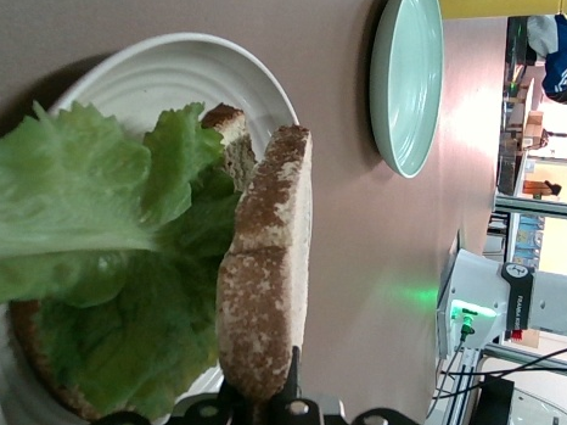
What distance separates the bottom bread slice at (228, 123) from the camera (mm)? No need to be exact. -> About 229 millimeters
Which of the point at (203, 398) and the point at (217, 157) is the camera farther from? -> The point at (217, 157)
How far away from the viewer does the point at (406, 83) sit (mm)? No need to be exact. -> About 515 millimeters
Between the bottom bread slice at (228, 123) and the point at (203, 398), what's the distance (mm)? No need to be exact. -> About 134 millimeters
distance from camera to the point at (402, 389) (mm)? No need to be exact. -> About 705 millimeters
